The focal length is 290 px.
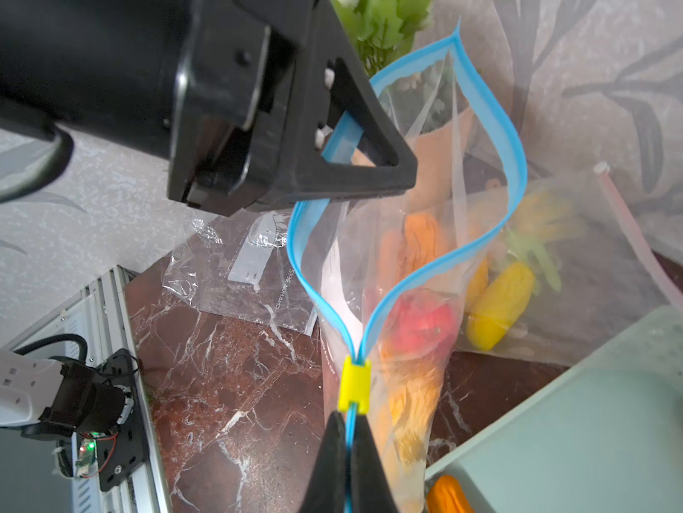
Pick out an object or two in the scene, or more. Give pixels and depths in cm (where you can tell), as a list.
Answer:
- zipper track (521,169)
- yellow slider (356,384): 8.5 cm

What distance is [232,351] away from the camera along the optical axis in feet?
1.56

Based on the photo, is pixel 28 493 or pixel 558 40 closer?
pixel 558 40

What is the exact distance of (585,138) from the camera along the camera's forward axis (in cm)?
41.6

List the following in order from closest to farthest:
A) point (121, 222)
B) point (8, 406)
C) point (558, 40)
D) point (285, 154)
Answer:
point (285, 154) < point (8, 406) < point (558, 40) < point (121, 222)

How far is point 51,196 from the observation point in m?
0.53

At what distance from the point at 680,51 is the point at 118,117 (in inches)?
19.53

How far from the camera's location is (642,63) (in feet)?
1.06

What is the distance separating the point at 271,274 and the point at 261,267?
28mm

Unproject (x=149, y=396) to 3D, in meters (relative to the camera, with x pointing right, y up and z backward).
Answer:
(-0.315, -0.214, -0.474)

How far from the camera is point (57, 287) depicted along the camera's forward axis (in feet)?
2.03

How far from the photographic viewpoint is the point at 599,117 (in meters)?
0.39

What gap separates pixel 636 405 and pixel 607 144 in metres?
0.32

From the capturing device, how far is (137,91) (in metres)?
0.07

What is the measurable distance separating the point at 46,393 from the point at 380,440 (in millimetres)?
466

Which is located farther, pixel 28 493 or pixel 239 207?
pixel 28 493

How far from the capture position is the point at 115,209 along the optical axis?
597 mm

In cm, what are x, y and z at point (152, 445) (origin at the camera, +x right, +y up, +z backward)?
(-28.2, -26.3, -43.1)
